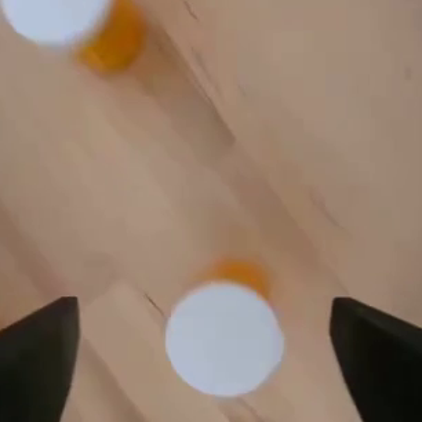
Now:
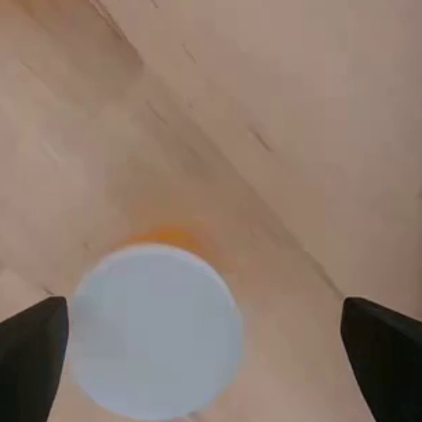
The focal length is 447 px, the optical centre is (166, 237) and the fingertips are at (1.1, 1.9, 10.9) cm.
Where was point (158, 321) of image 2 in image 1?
[227, 331]
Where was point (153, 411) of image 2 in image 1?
[210, 387]
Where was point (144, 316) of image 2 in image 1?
[218, 326]
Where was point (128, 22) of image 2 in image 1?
[224, 109]
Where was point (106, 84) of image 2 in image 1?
[206, 153]
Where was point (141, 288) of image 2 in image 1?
[218, 309]
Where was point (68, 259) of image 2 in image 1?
[164, 276]
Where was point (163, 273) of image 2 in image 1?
[234, 301]
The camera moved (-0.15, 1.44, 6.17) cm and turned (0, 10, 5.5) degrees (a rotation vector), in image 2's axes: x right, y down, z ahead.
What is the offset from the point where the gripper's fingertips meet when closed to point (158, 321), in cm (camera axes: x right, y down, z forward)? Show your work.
Match in image 1: (227, 331)
Lens distortion: small
Corrected for the turn = (227, 331) rotated by (0, -10, -5.5) degrees = (157, 328)
Parallax in y = 328 - 321 = 7 px, too small to triangulate
Estimated depth ≈ 10.8 cm
Right of the camera = (x - centre x) · depth / focal length = (158 - 166) · 10.8 / 447 = -0.2 cm
Down from the camera = (y - centre y) · depth / focal length = (321 - 237) · 10.8 / 447 = 2.0 cm
From the fingertips = (right, down, depth) - fingertips = (-0.2, 2.0, 10.8) - (1.1, 1.9, 10.9) = (-1.3, 0.1, -0.1) cm
Is that point where the fingertips would close? yes
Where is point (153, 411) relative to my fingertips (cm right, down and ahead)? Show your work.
Match in image 1: (210, 387)
Lens distortion: small
Corrected for the turn = (210, 387) rotated by (0, -10, -5.5) degrees = (146, 385)
Parallax in y = 385 - 411 = -26 px
Pixels from centre = 385 - 237 = 148 px
Depth = (focal length · move down - pixels from centre · move ahead) / parallax = (447 · 1.44 - 148 · 6.17) / (-26) = (643.68 - 913.16) / (-26) = -269.48 / (-26) = 10.4 cm
Right of the camera = (x - centre x) · depth / focal length = (153 - 166) · 10.4 / 447 = -0.3 cm
Down from the camera = (y - centre y) · depth / focal length = (411 - 237) · 10.4 / 447 = 4.0 cm
From the fingertips = (right, down, depth) - fingertips = (-0.3, 4.0, 10.4) - (1.1, 1.9, 10.9) = (-1.4, 2.1, -0.5) cm
Is that point where the fingertips would close? no
